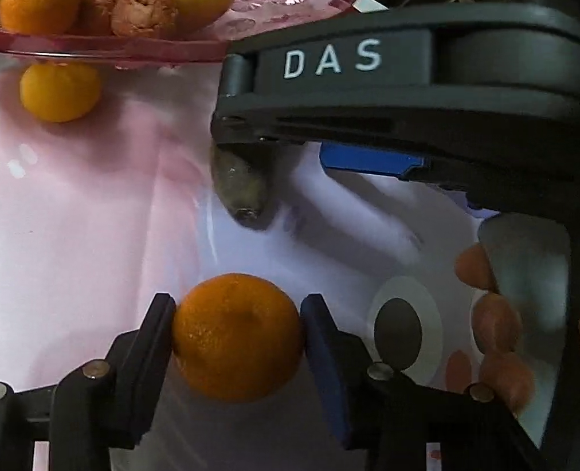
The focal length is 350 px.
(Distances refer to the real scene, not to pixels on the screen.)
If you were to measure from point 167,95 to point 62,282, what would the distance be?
105 millimetres

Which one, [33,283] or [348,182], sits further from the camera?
[348,182]

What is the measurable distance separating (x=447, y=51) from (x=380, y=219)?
0.161 metres

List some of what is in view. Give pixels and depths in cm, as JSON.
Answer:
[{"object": "table", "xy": [18, 182], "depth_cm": 11.1}, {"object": "tangerine", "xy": [238, 337], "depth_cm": 10.0}]

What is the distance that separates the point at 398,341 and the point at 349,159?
10.1 centimetres

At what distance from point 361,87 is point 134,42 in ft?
0.204

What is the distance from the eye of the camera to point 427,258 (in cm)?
21.7

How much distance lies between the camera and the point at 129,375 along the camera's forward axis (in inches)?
2.85

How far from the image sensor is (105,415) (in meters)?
0.061

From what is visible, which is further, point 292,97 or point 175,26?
point 175,26

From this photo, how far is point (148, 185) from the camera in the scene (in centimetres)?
14.1

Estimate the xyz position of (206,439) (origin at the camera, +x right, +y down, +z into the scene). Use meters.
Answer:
(-0.029, 0.080, 0.118)

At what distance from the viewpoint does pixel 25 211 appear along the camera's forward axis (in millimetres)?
110

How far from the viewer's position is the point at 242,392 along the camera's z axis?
101 mm

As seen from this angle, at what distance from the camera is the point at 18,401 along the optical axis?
5.9 centimetres

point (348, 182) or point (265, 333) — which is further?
point (348, 182)

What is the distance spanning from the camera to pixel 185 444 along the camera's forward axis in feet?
0.373

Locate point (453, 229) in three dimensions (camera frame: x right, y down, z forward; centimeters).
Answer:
(12.3, -0.3, 24.5)
